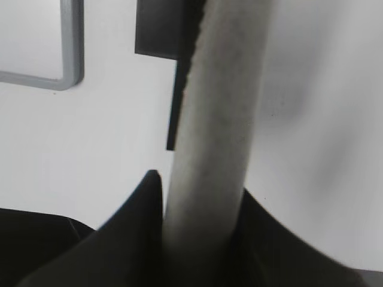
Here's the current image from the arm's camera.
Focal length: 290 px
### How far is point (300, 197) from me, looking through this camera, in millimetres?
About 262 millimetres.

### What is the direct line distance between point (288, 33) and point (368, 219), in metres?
About 0.198 metres.

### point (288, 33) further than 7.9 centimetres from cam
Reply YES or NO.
YES.

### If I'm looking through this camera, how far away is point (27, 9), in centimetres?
About 17.8 centimetres.

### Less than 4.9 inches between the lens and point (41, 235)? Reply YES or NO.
NO.

